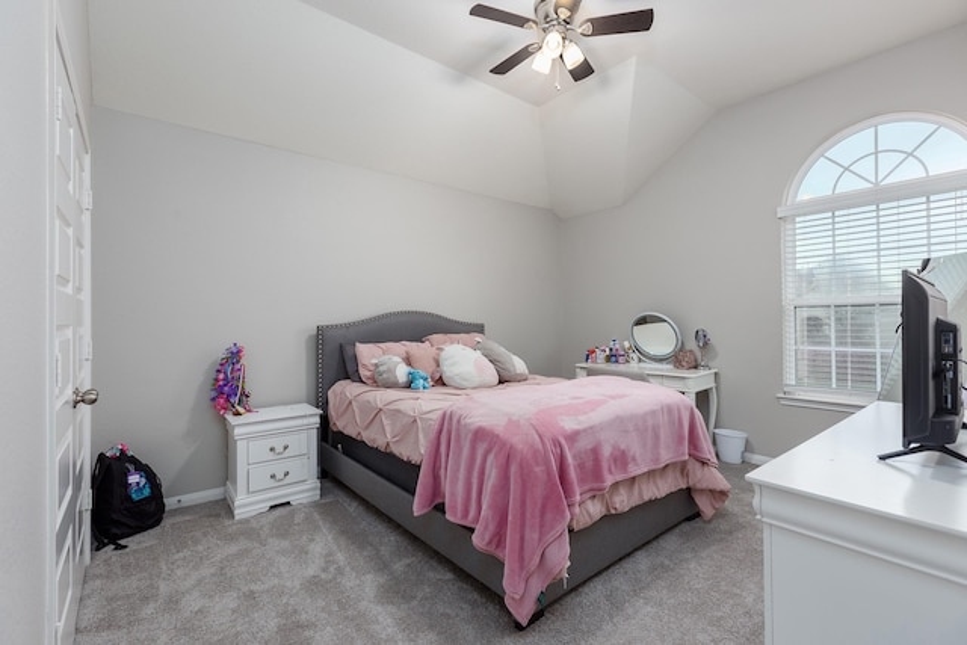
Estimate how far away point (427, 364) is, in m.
3.436
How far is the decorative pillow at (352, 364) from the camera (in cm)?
336.9
